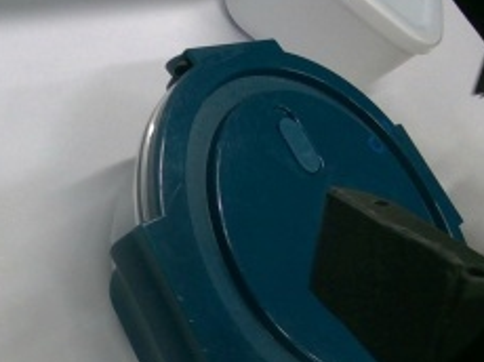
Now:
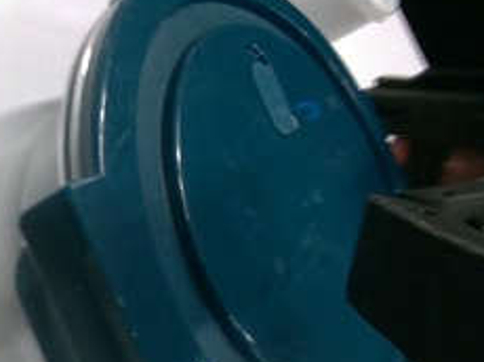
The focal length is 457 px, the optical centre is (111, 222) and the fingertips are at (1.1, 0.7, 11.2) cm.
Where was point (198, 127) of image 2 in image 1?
[234, 175]
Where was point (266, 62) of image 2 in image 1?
[293, 116]
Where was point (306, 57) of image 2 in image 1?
[334, 106]
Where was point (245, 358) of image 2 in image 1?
[280, 343]
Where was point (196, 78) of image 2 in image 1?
[232, 138]
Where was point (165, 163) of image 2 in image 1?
[209, 203]
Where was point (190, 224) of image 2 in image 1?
[230, 245]
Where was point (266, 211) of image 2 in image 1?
[294, 234]
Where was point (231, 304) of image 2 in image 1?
[265, 300]
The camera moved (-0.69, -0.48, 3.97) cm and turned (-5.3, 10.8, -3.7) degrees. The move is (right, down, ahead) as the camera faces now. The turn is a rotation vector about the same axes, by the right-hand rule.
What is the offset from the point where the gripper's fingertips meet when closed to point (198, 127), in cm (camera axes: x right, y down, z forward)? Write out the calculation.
In image 1: (234, 175)
Lens distortion: small
Corrected for the turn = (234, 175) rotated by (5.3, -10.8, 3.7) degrees = (150, 139)
Shift in x = 150 - 198 = -48 px
Pixels from centre = 150 - 111 = 39 px
Depth = (focal length * move right - pixels from centre * move ahead) / shift = (457 * (-0.69) - 39 * 3.97) / (-48) = (-315.33 - 154.83) / (-48) = -470.16 / (-48) = 9.8 cm
Right of the camera = (x - centre x) * depth / focal length = (198 - 111) * 9.8 / 457 = 1.9 cm
Down from the camera = (y - centre y) * depth / focal length = (127 - 222) * 9.8 / 457 = -2.0 cm
From the fingertips = (right, down, depth) - fingertips = (1.9, -2.0, 9.8) - (1.1, 0.7, 11.2) = (0.8, -2.7, -1.4) cm
Between the fingers? no
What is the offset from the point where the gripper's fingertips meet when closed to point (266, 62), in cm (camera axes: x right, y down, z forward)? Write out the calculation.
In image 1: (293, 116)
Lens distortion: small
Corrected for the turn = (293, 116) rotated by (5.3, -10.8, 3.7) degrees = (210, 87)
Shift in x = 210 - 266 = -56 px
Pixels from centre = 210 - 111 = 99 px
Depth = (focal length * move right - pixels from centre * move ahead) / shift = (457 * (-0.69) - 99 * 3.97) / (-56) = (-315.33 - 393.03) / (-56) = -708.36 / (-56) = 12.6 cm
Right of the camera = (x - centre x) * depth / focal length = (266 - 111) * 12.6 / 457 = 4.3 cm
Down from the camera = (y - centre y) * depth / focal length = (62 - 222) * 12.6 / 457 = -4.4 cm
From the fingertips = (right, down, depth) - fingertips = (4.3, -4.4, 12.6) - (1.1, 0.7, 11.2) = (3.2, -5.1, 1.4) cm
Between the fingers? no
